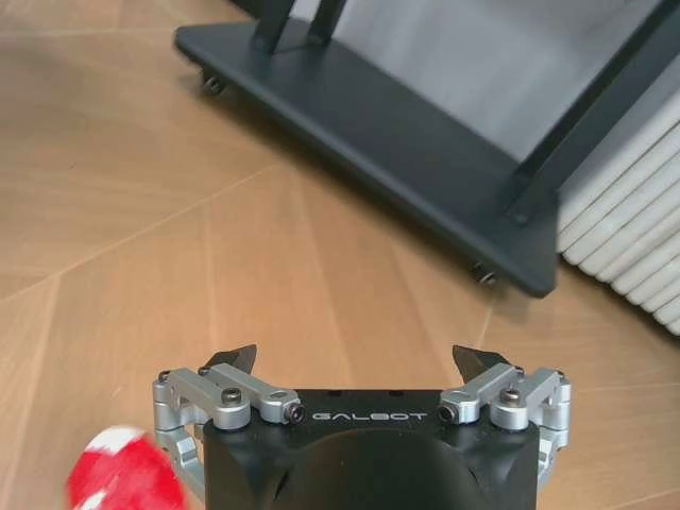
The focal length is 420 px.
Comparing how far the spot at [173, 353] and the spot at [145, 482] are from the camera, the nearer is the spot at [145, 482].
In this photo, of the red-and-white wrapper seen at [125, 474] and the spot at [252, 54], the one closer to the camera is the red-and-white wrapper seen at [125, 474].
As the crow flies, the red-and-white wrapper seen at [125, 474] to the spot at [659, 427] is 730 mm.
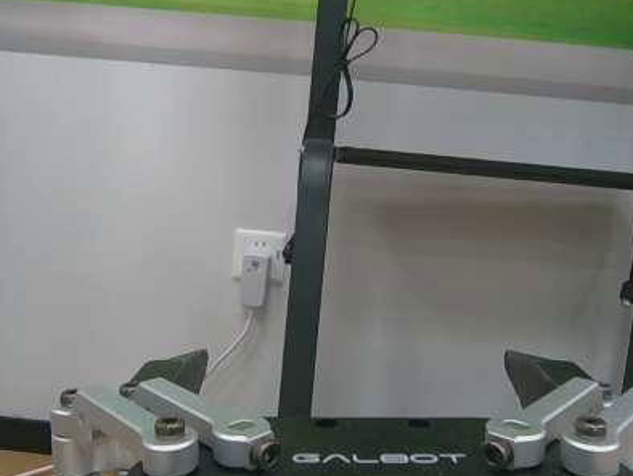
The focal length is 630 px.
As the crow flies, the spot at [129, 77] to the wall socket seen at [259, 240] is 339 mm.
